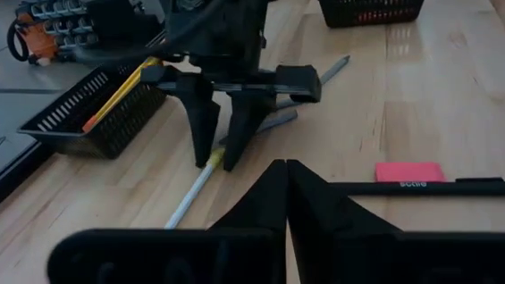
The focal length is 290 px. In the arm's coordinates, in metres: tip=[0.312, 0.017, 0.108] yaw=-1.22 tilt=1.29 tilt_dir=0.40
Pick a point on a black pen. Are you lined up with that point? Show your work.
Black pen: at (436, 188)
Going straight down, the gripper lands: below the picture
Gap right in the picture ≈ 0.099 m
Gap up in the picture ≈ 0.065 m
Picture right, in the arm's axes = (cos(yaw), sin(yaw)) = (cos(-1.22), sin(-1.22)) = (0.344, -0.939)
Picture up, in the arm's axes = (-sin(yaw), cos(yaw)) = (0.939, 0.344)
Move = gap right × picture right + gap up × picture up = 0.099 × (0.344, -0.939) + 0.065 × (0.939, 0.344) = (0.095, -0.071) m
Target = tip + move = (0.312, 0.017) + (0.095, -0.071) = (0.407, -0.054) m
Distance to move = √(0.095² + (-0.071)²) = 0.119 m
Lined up (within 0.02 m)? 0.119 ≥ 0.02, so no
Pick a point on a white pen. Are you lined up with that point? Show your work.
White pen: at (191, 192)
Going straight down, the gripper lands: below the picture
Gap right in the picture ≈ -0.098 m
Gap up in the picture ≈ 0.100 m
Picture right, in the arm's axes = (cos(yaw), sin(yaw)) = (cos(-1.22), sin(-1.22)) = (0.344, -0.939)
Picture up, in the arm's axes = (-sin(yaw), cos(yaw)) = (0.939, 0.344)
Move = gap right × picture right + gap up × picture up = -0.098 × (0.344, -0.939) + 0.100 × (0.939, 0.344) = (0.060, 0.126) m
Target = tip + move = (0.312, 0.017) + (0.060, 0.126) = (0.372, 0.143) m
Distance to move = √(0.060² + 0.126²) = 0.140 m
Lined up (within 0.02 m)? 0.140 ≥ 0.02, so no
